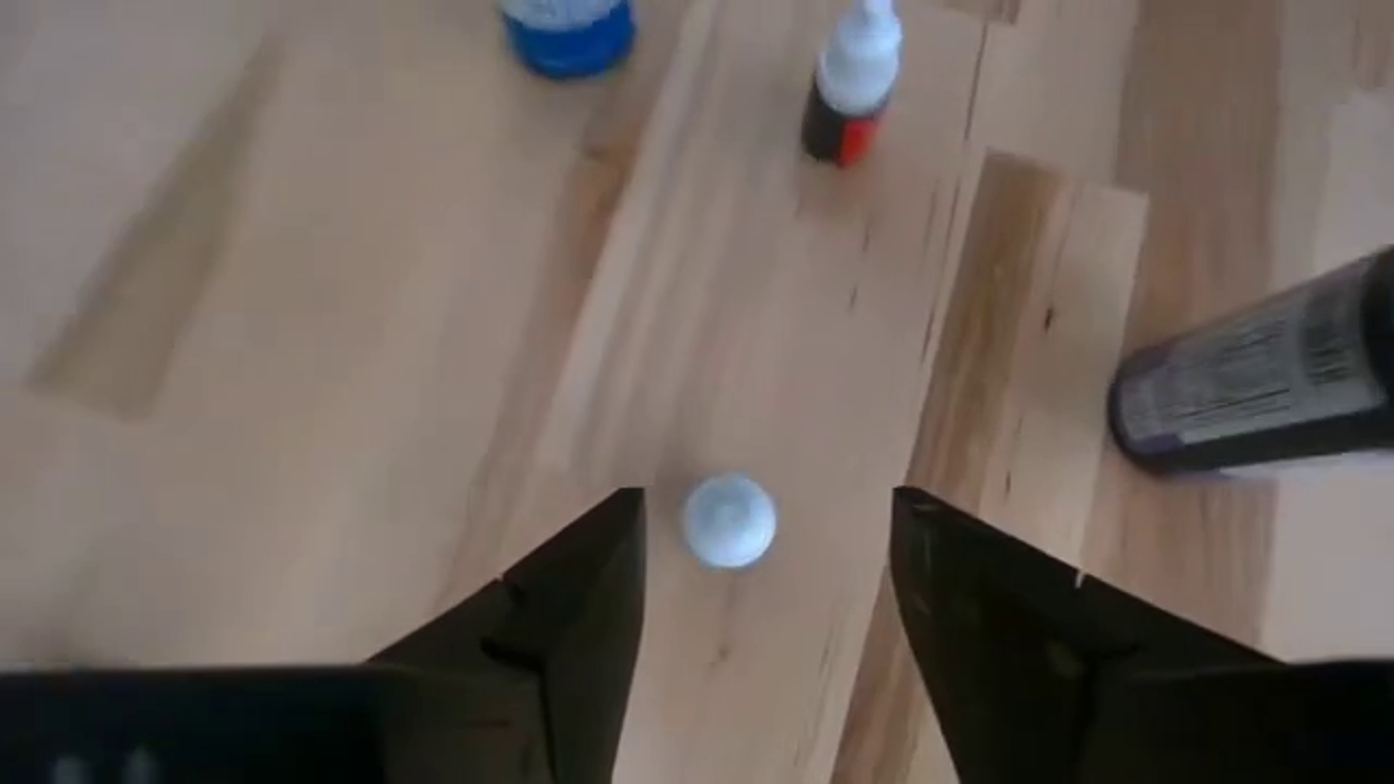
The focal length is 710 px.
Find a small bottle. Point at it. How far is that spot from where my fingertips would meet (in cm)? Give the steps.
Where the fingertips would meet: pixel (778, 514), depth ≈ 10.9 cm
Small bottle: pixel (859, 62), depth ≈ 15.0 cm
Forward = object depth - fingertip depth = 15.0 - 10.9 = 4.1 cm
Right of the fingertips ≈ 2.1 cm
Down from the fingertips ≈ -8.9 cm
Distance = sqrt(forward^2 + right^2 + down^2) = sqrt(4.1^2 + 2.1^2 + (-8.9)^2) = 10.0 cm
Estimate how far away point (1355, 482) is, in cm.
17.0
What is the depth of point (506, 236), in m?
0.181
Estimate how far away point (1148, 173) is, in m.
0.186
